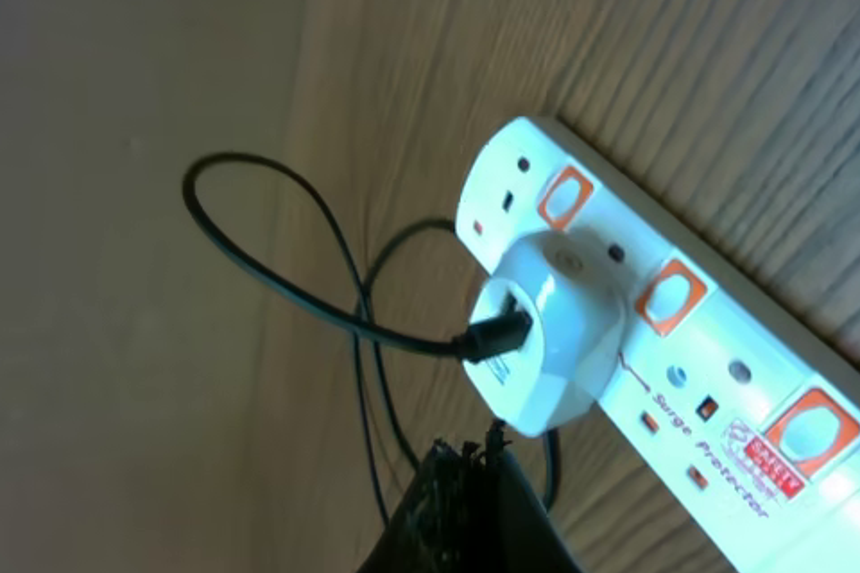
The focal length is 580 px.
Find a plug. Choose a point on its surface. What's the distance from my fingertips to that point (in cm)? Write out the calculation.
Where the fingertips would meet: at (482, 477), depth ≈ 9.5 cm
Plug: at (543, 382), depth ≈ 19.2 cm
Forward = object depth − fingertip depth = 19.2 − 9.5 = 9.7 cm
Right of the fingertips ≈ 2.0 cm
Down from the fingertips ≈ 0.4 cm
Straight-line distance = √(forward² + right² + down²) = √(9.7² + 2.0² + 0.4²) = 9.9 cm
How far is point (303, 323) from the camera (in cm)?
52.2
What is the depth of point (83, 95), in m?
0.390
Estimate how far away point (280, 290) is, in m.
0.181
